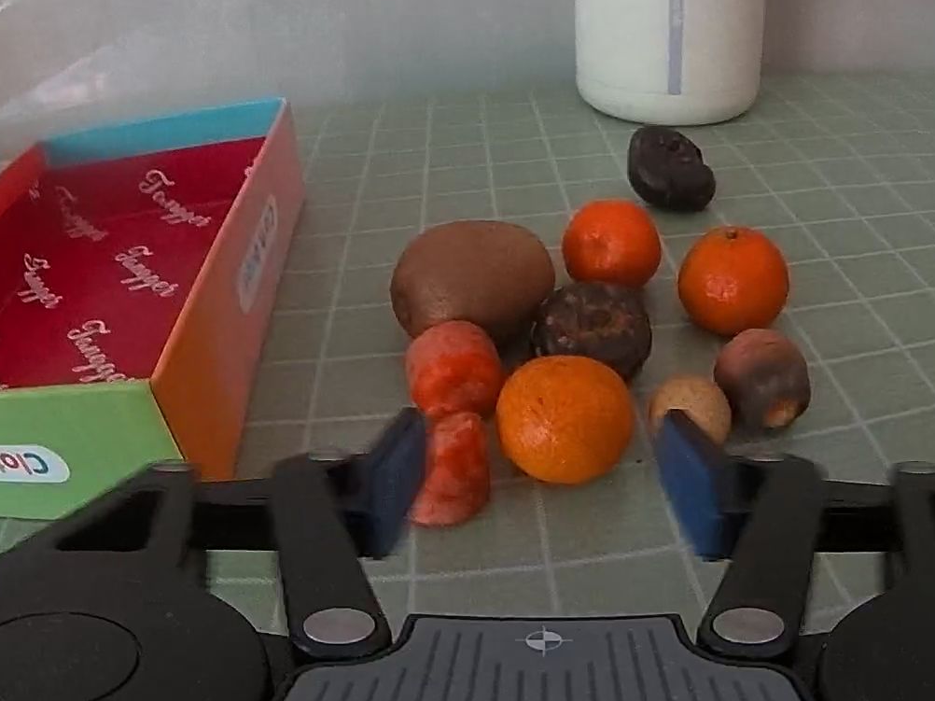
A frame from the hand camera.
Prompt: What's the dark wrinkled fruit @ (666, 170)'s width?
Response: about 4.4cm

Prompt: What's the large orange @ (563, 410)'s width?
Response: about 3.8cm

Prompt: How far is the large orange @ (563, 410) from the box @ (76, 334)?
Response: about 23.3cm

